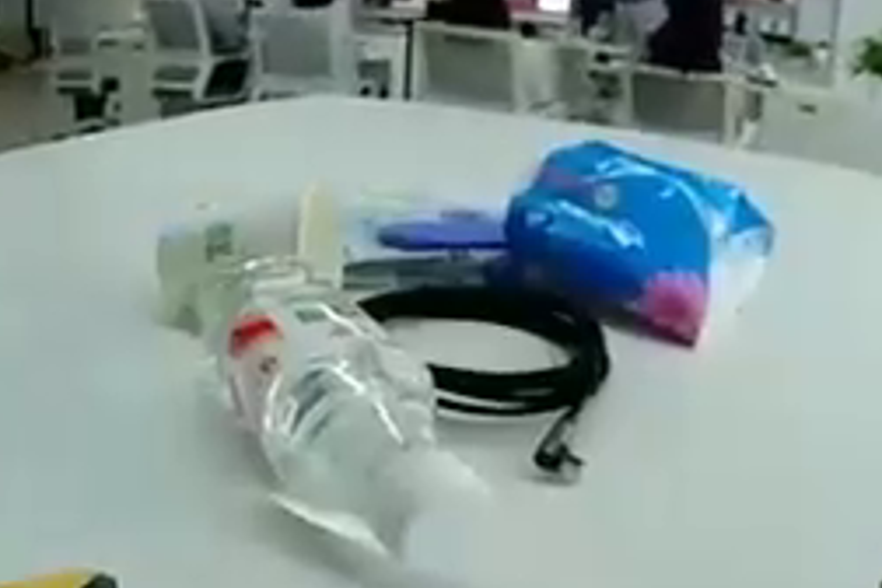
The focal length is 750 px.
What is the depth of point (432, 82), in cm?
323.4
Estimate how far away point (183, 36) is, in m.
3.931
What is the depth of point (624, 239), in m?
0.414
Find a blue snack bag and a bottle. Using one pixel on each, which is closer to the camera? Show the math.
Blue snack bag: at (663, 243), depth ≈ 40.6 cm
Bottle: at (334, 404), depth ≈ 22.4 cm
Depths: 22.4 < 40.6
Closer to the camera: bottle
